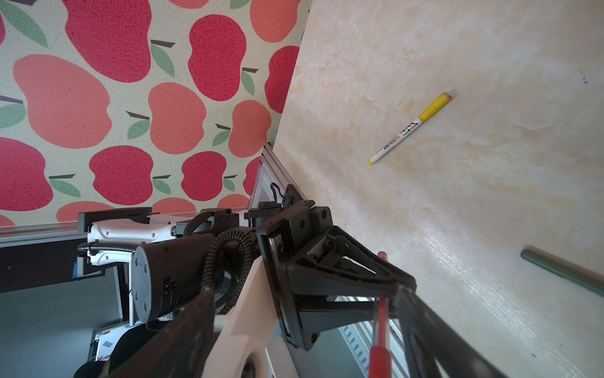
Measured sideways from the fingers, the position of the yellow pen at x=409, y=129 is 15.5 cm to the right.
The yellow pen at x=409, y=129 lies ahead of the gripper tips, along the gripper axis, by 24.1 cm.
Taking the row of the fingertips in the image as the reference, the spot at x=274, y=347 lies below it.
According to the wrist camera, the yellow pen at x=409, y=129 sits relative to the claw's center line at 1.0 cm up.
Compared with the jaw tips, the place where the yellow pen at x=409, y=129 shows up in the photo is higher.
